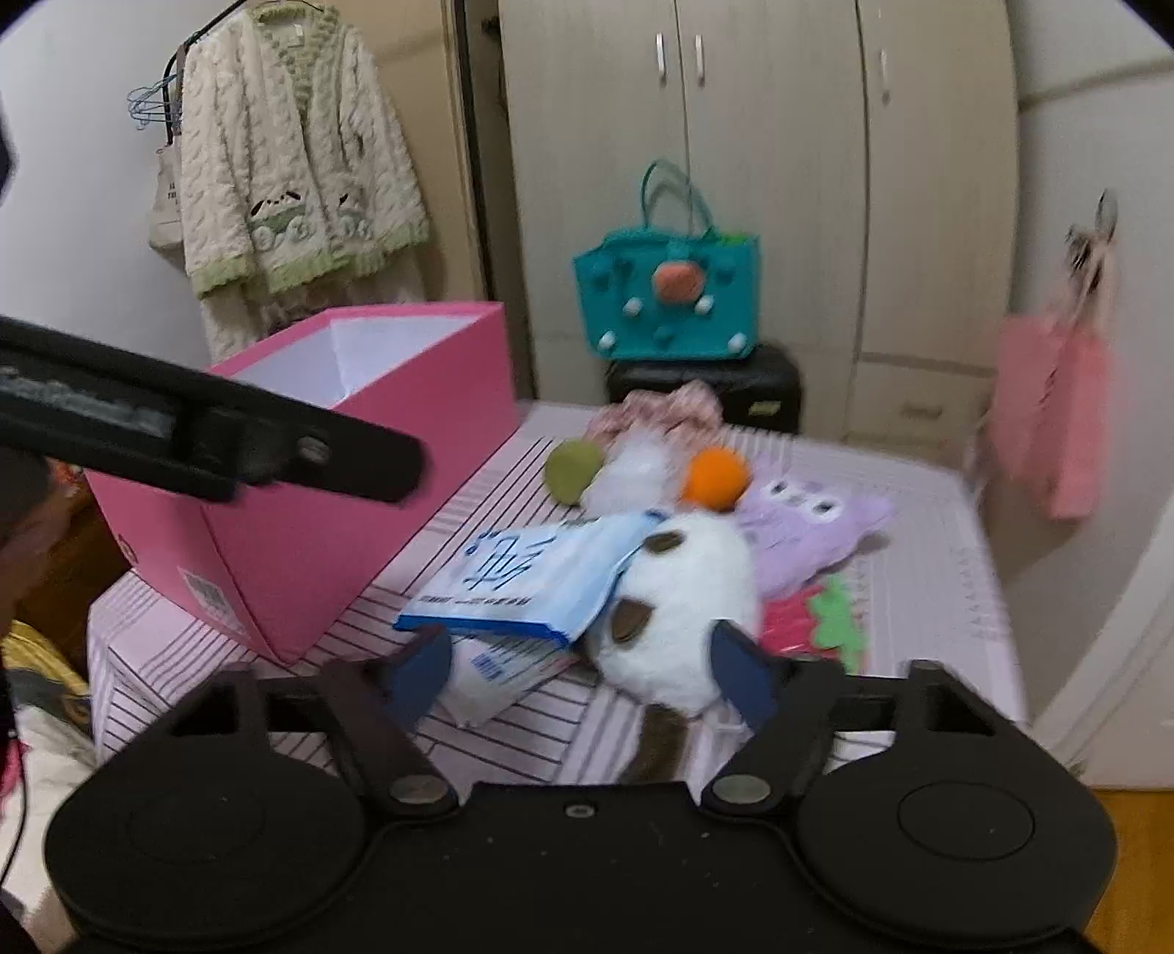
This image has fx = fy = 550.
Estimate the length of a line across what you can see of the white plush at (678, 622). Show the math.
Physical size ≈ 8.1 cm
Opposite edges: (633, 695), (737, 528)
Apparent size = √((737 − 633)² + (695 − 528)²) = 197 px
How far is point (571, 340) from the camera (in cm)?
113.3
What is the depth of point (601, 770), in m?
0.206
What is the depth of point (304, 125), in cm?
79.0
